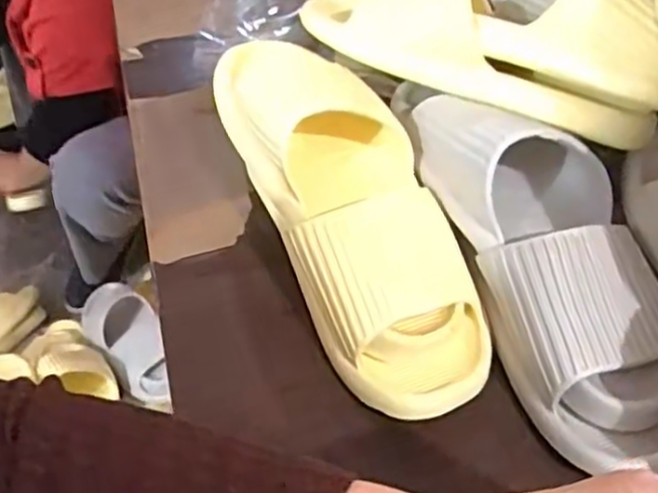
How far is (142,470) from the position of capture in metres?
0.289

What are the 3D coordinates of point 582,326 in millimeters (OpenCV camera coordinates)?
(145, 46, 418)

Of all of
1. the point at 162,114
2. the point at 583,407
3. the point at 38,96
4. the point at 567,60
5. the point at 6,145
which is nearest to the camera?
the point at 583,407

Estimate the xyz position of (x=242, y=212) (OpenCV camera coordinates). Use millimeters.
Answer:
(-62, -24, 511)

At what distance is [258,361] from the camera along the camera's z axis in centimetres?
44.4

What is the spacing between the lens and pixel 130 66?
0.634 m

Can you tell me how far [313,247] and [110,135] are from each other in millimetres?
774

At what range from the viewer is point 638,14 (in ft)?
1.409

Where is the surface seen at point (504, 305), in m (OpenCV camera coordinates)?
(0.106, 0.036, 0.440)

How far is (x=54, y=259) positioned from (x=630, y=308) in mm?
1257

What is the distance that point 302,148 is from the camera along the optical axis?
50.0 cm

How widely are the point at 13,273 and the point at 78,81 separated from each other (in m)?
0.550

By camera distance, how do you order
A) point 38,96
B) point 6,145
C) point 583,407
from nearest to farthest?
point 583,407, point 38,96, point 6,145

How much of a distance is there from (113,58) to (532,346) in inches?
32.45

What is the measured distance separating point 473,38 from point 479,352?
202 millimetres

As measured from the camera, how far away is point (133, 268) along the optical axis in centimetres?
144.4

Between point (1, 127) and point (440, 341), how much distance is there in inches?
56.92

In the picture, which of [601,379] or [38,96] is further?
[38,96]

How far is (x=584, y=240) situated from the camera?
433mm

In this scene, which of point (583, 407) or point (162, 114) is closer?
point (583, 407)

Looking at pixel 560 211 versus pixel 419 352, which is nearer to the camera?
pixel 419 352

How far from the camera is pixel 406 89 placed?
524 millimetres

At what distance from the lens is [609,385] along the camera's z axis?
41.8cm
